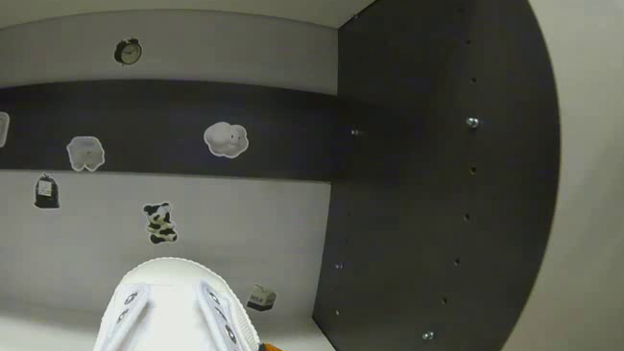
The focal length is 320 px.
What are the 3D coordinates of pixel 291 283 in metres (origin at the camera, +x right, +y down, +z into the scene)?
(-0.023, 0.158, 0.373)

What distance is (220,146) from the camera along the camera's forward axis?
32.4cm

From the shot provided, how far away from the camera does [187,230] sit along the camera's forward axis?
0.32 meters

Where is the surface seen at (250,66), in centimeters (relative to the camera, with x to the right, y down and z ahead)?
(-6.5, -14.3, 32.7)

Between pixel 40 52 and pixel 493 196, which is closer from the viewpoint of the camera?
pixel 493 196

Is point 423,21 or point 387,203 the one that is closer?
point 423,21

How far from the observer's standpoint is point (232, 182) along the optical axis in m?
0.33

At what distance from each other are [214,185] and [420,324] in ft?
0.85

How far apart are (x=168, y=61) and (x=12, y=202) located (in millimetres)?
273

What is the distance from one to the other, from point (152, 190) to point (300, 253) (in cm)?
20.1

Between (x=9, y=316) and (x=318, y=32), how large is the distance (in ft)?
1.92

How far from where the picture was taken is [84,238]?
0.895 ft

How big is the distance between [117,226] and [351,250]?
0.864ft

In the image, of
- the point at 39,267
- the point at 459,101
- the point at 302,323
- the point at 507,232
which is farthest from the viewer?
the point at 302,323

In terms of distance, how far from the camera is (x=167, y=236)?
0.31 metres

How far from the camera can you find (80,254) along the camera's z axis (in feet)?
0.89

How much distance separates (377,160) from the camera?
0.29m

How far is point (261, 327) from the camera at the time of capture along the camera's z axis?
0.35 meters

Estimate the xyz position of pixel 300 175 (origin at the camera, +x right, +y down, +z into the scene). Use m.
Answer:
(-0.013, -0.001, 0.362)

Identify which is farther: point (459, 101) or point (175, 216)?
point (175, 216)

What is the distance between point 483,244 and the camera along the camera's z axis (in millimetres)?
163

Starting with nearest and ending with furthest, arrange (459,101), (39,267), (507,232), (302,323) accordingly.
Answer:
(507,232) < (459,101) < (39,267) < (302,323)

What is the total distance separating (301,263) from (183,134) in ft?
0.75
